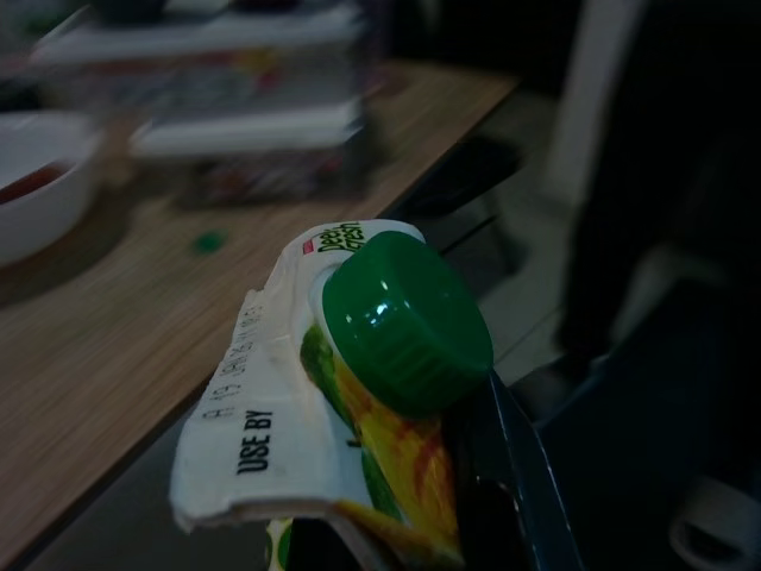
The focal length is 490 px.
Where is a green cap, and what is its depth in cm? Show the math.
Pixel: (402, 318)
Opposite edges: (351, 258), (463, 395)
Size in the image = sqrt((463 - 351)^2 + (395 - 258)^2) = 177 px
Real size ≈ 2.4 cm
Depth = focal length * real size / size in the image = 490 * 2.4 / 177 = 6.6 cm
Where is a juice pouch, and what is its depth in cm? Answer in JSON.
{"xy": [315, 422], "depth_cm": 6.0}
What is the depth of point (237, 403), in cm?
6.3
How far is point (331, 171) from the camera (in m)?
0.307
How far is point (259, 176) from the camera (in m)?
0.308
